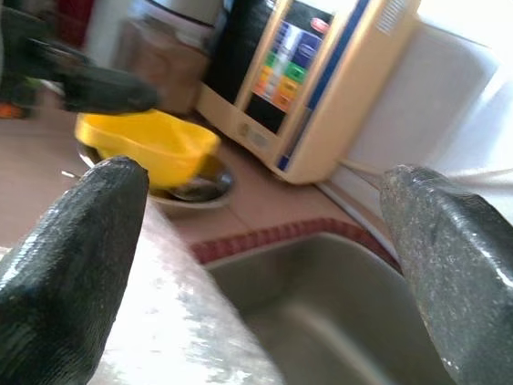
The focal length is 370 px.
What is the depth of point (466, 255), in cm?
6.4
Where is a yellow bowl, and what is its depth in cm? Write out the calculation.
Location: (158, 151)
Edges: (77, 120), (201, 166)
Span in the image = √((201 - 77)² + (166 - 120)²) = 132 px
Real span ≈ 11.8 cm
Depth = focal length × real span / span in the image = 370 × 11.8 / 132 = 33.1 cm
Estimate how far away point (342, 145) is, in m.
0.523
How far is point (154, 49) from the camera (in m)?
0.498
